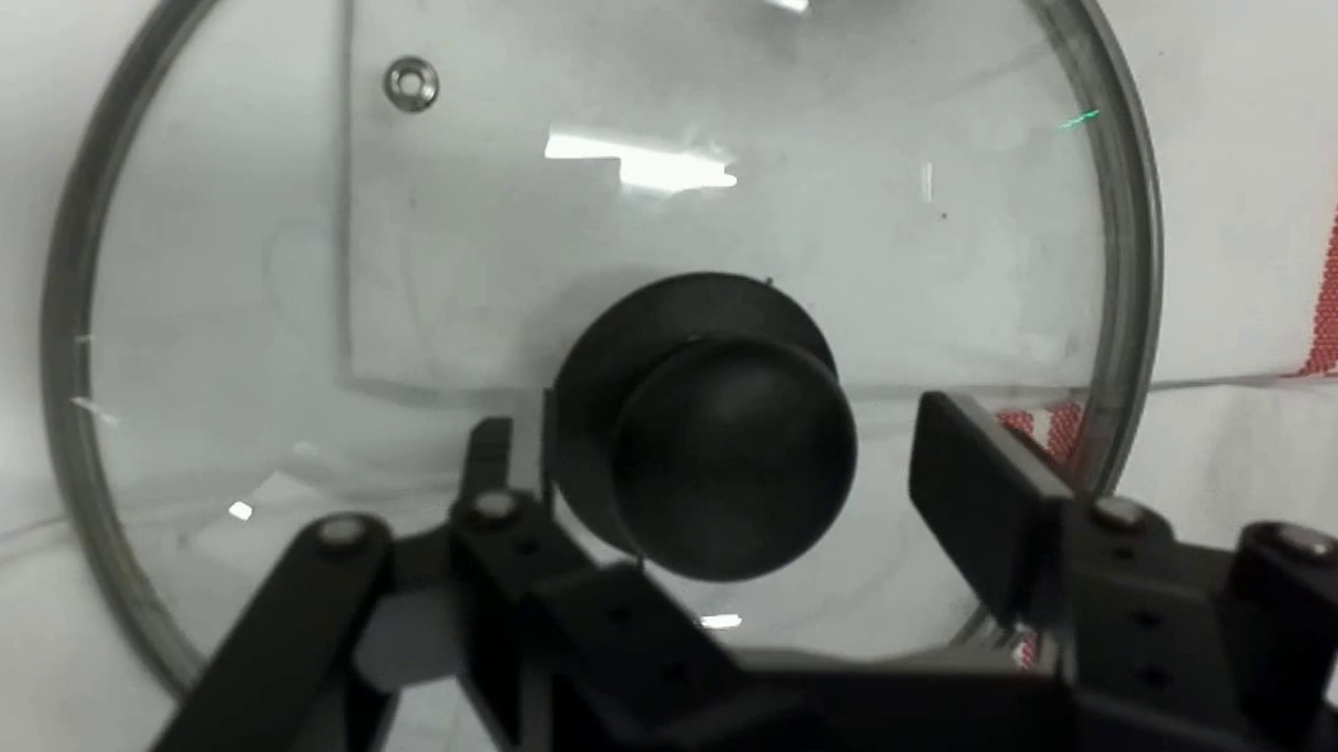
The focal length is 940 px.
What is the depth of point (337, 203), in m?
0.202
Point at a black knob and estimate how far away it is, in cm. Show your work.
Location: (733, 443)
Endpoints: (728, 339), (739, 579)
Apparent span = √((739 − 728)² + (579 − 339)²) = 240 px
Physical span ≈ 4.5 cm
Depth = focal length × physical span ÷ apparent span = 940 × 4.5 ÷ 240 = 17.6 cm
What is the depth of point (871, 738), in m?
0.087
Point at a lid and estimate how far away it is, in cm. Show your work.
Location: (500, 97)
Endpoints: (46, 288), (1156, 242)
Apparent span = √((1156 − 46)² + (288 − 242)²) = 1111 px
Physical span ≈ 26.0 cm
Depth = focal length × physical span ÷ apparent span = 940 × 26.0 ÷ 1111 = 22.0 cm
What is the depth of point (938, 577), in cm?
25.1
